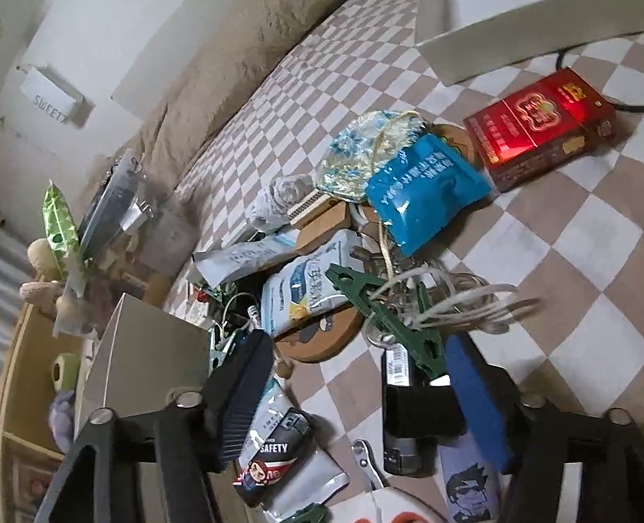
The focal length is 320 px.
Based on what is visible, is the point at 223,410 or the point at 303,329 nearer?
the point at 223,410

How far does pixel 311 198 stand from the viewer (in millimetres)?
294

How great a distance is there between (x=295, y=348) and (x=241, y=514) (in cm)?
15.2

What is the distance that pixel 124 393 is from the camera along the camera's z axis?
0.207m

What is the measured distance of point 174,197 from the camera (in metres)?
0.637

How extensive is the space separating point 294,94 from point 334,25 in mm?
284

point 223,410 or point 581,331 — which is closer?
point 223,410

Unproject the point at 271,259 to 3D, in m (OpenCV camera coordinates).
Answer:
(-0.045, -0.002, 0.290)

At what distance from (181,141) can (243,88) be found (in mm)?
257

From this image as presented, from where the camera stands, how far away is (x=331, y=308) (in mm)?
217

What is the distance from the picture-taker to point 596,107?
114mm

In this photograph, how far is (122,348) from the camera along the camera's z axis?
0.236 m

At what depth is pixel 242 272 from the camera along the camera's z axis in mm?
278

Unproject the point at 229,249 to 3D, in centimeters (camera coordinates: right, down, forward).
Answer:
(-9.5, -1.2, 32.2)

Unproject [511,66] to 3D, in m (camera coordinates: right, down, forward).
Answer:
(0.156, -0.166, 0.202)

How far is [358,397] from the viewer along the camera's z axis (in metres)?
0.186

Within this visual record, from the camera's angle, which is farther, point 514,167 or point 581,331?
point 514,167

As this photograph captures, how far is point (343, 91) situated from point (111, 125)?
112.6cm

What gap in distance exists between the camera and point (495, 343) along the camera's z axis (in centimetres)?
13.9

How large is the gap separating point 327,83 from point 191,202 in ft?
1.389

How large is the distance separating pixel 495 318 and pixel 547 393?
1.91 inches

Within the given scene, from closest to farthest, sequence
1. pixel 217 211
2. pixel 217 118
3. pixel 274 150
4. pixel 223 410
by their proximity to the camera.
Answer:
1. pixel 223 410
2. pixel 274 150
3. pixel 217 211
4. pixel 217 118

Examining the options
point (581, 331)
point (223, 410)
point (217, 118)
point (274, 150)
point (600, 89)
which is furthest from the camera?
point (217, 118)
